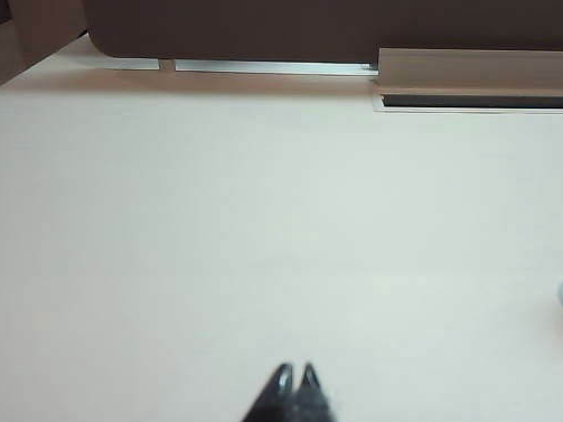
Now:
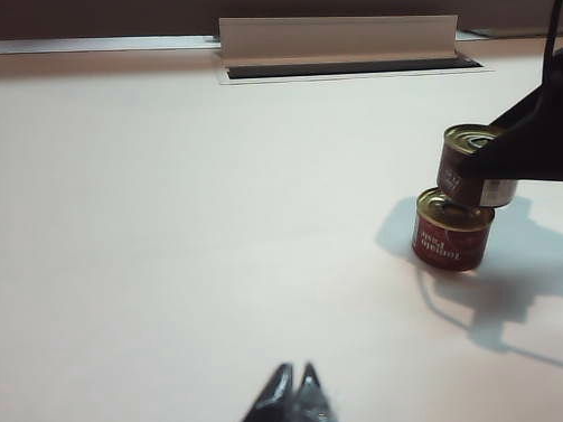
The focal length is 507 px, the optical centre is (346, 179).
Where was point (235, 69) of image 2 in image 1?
[390, 97]
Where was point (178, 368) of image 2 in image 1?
[334, 385]
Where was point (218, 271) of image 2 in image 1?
[371, 295]
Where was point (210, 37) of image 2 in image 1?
[368, 65]
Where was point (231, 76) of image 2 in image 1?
[386, 104]
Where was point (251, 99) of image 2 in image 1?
[404, 127]
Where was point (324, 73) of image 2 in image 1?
[476, 106]
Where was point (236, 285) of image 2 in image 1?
[388, 312]
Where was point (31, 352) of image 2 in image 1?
[208, 344]
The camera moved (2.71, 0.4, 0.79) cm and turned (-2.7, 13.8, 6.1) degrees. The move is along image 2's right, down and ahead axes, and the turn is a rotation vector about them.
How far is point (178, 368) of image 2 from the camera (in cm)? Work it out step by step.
Match in image 1: (334, 385)
Lens distortion: small
With the camera's turn undone = (334, 385) rotated by (2.7, -13.8, -6.1) degrees = (232, 370)
Parallax in x = 232 - 178 = 54 px
Pixels from centre = 232 - 346 = -114 px
Depth = (focal length * move right - pixels from centre * move ahead) / parallax = (507 * 2.71 - (-114) * 0.79) / 54 = (1373.97 - (-90.06)) / 54 = 1464.03 / 54 = 27.1 cm
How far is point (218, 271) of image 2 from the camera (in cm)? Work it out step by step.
Match in image 1: (371, 295)
Lens distortion: small
With the camera's turn undone = (371, 295) rotated by (2.7, -13.8, -6.1) degrees = (259, 275)
Parallax in x = 259 - 218 = 41 px
Pixels from centre = 259 - 346 = -87 px
Depth = (focal length * move right - pixels from centre * move ahead) / parallax = (507 * 2.71 - (-87) * 0.79) / 41 = (1373.97 - (-68.73)) / 41 = 1442.7 / 41 = 35.2 cm
